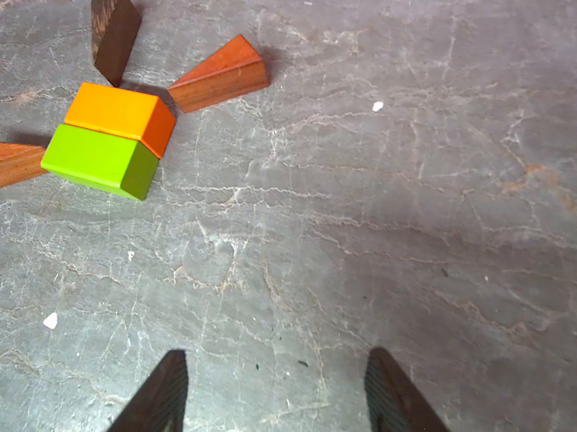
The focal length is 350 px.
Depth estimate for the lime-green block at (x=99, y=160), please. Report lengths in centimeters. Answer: It's about 20.5 cm away.
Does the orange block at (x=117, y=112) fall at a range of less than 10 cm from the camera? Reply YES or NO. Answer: NO.
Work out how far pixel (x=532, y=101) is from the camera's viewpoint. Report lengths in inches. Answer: Estimated at 8.4 in.
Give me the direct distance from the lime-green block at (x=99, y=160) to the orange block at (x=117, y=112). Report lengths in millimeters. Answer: Approximately 31 mm.
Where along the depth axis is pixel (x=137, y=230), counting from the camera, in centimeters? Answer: It's about 22.2 cm away.
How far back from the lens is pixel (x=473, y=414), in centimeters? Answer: 18.1 cm.
